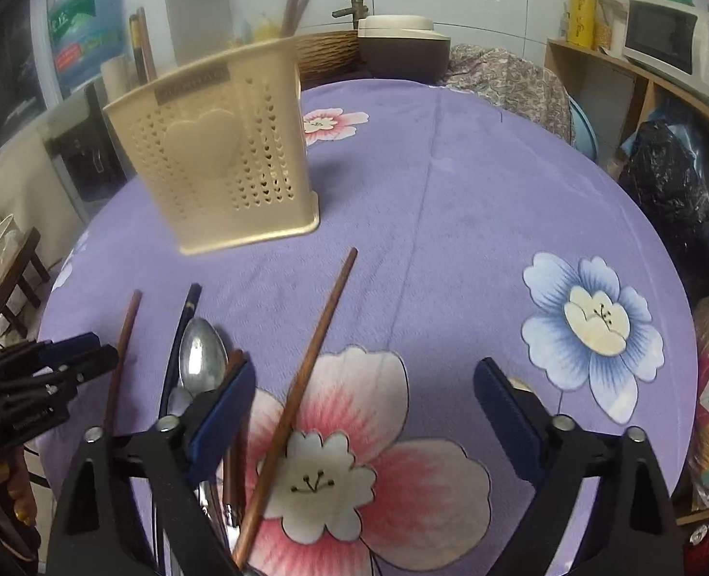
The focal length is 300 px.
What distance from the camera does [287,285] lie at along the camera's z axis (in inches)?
8.20

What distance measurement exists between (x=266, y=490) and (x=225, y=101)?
0.222 m

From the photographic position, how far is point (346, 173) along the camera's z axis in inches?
11.67

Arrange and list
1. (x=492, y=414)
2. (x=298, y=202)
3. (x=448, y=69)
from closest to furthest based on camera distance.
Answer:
(x=492, y=414) → (x=298, y=202) → (x=448, y=69)

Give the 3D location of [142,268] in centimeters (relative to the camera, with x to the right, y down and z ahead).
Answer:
(-20.6, -1.7, 23.5)

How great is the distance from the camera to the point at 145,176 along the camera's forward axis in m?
0.172

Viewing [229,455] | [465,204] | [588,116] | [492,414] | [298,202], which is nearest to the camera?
[492,414]

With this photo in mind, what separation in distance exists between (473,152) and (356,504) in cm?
36.0

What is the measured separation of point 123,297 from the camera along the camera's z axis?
0.215m

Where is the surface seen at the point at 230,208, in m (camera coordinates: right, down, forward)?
(-0.097, -0.061, 0.213)

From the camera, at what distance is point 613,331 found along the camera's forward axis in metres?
0.155

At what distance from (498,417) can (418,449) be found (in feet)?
0.204

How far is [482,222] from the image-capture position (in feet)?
0.765

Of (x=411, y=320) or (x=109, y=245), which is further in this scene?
(x=109, y=245)

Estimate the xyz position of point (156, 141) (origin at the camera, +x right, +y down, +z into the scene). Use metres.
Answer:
(-0.138, -0.099, 0.153)

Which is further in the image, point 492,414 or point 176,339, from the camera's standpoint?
point 176,339

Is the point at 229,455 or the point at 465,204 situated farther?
the point at 465,204

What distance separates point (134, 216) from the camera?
0.298 m

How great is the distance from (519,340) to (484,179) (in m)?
0.186

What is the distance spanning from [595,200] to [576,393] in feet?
0.784

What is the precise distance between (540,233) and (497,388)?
190mm

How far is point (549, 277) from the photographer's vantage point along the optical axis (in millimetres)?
191

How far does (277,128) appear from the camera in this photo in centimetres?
16.8
